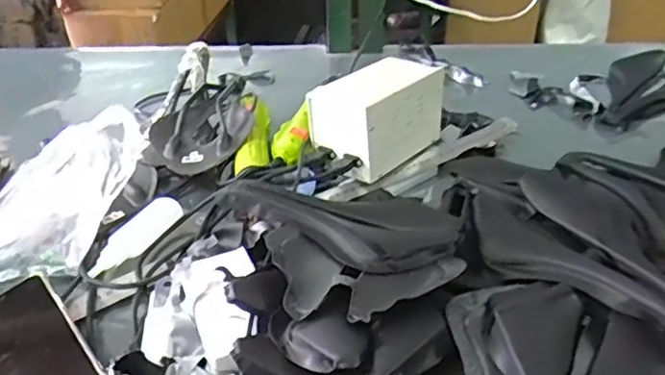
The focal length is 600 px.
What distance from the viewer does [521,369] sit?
416 mm

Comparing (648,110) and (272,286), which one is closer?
(272,286)

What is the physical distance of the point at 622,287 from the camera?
47.1cm

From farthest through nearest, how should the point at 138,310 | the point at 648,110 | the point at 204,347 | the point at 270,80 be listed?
1. the point at 270,80
2. the point at 648,110
3. the point at 138,310
4. the point at 204,347

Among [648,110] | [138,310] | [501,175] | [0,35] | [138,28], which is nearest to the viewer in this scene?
[138,310]

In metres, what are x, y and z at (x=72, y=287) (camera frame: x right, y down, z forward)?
(-0.247, 0.095, 0.573)

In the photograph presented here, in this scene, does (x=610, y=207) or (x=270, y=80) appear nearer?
(x=610, y=207)

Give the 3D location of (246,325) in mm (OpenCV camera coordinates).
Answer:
(-72, 116, 507)

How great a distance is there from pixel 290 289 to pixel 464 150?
34.5cm

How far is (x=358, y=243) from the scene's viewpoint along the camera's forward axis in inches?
21.17

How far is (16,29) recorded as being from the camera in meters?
1.62

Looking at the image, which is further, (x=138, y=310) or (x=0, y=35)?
(x=0, y=35)

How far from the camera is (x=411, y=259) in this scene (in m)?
0.53

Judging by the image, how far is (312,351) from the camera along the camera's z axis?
17.24 inches

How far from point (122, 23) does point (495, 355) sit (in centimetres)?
172.4

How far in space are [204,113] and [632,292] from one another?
22.36 inches

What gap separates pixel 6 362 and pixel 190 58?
495mm

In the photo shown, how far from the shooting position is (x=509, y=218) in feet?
1.97

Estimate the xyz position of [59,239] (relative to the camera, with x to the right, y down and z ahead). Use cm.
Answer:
(-27.1, 5.2, 59.7)

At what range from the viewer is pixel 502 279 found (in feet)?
1.77

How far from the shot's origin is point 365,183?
68.9 cm

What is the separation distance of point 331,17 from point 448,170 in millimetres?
428

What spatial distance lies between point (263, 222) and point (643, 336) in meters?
0.35
